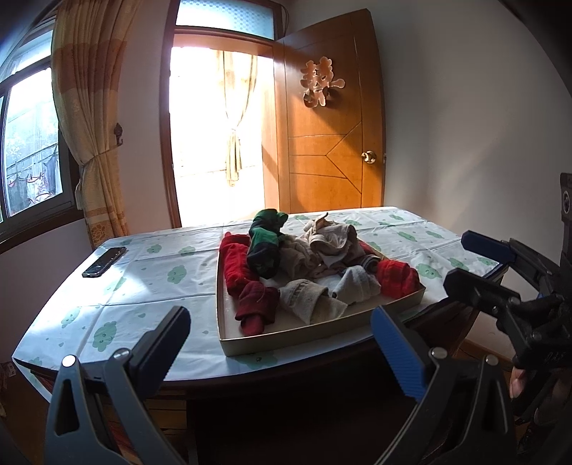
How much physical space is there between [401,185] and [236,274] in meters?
1.054

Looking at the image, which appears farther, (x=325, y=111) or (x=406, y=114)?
(x=325, y=111)

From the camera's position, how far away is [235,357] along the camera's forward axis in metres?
0.224

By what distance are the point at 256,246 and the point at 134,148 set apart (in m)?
1.039

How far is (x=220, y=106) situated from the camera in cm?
241.3

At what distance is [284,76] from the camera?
3.808ft

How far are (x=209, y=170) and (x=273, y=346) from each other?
9.390ft

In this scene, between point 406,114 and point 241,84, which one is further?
point 241,84

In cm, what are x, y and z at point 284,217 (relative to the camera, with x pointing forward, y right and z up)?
(41.0, 0.9, 5.2)

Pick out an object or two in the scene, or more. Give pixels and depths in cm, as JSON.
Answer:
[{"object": "dark phone", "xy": [104, 261], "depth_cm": 43.5}, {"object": "open wooden door", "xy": [329, 117], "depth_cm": 107.9}, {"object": "table", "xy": [161, 286], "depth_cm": 36.6}, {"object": "shallow beige drawer", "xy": [286, 343], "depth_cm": 23.7}, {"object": "green-and-black roll", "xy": [266, 243], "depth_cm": 34.6}]

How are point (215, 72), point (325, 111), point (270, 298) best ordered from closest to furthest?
point (270, 298)
point (325, 111)
point (215, 72)

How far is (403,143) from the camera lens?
2.994 ft

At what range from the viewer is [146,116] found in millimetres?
861

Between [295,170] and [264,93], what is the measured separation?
2.351ft

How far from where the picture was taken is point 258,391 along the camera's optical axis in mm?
207

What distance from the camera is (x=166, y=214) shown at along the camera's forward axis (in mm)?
1133

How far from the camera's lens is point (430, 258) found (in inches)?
17.50

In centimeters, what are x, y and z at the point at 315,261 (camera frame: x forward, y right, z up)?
(38.1, 6.3, -2.9)
